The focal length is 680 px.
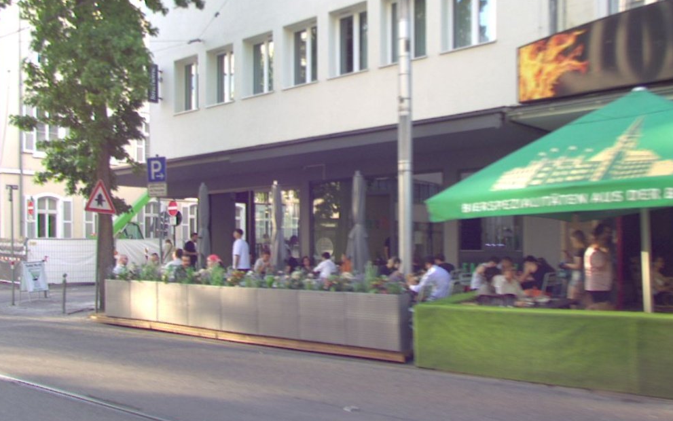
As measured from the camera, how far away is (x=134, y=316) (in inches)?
522

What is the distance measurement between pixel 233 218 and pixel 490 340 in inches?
633

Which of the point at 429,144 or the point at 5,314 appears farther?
the point at 5,314

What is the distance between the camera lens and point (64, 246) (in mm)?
27384

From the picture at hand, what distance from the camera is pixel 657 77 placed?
10030 millimetres

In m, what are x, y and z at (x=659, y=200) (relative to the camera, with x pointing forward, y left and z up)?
(6.76, -3.18, 0.09)

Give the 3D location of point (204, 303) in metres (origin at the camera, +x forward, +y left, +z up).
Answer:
(11.82, 2.33, -1.61)

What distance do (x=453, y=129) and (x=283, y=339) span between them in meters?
4.69

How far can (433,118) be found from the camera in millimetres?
15053

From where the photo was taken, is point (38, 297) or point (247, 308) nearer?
point (247, 308)

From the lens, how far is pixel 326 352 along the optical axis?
392 inches

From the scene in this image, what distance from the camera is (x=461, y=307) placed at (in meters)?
8.68

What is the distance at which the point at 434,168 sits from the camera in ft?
49.7

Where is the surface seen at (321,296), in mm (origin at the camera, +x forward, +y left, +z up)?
(9945, 220, -1236)

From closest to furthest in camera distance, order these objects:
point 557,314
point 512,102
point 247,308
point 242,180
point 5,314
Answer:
point 557,314 < point 247,308 < point 512,102 < point 5,314 < point 242,180

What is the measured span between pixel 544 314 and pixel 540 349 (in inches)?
15.3

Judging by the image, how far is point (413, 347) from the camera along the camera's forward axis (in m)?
9.29

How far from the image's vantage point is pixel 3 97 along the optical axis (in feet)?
98.3

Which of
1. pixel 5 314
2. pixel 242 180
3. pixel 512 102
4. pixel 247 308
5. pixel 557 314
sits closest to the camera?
pixel 557 314

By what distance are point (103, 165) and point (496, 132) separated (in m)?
8.96

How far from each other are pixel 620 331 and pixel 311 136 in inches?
446

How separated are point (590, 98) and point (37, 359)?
9.05 meters

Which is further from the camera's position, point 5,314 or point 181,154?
point 181,154
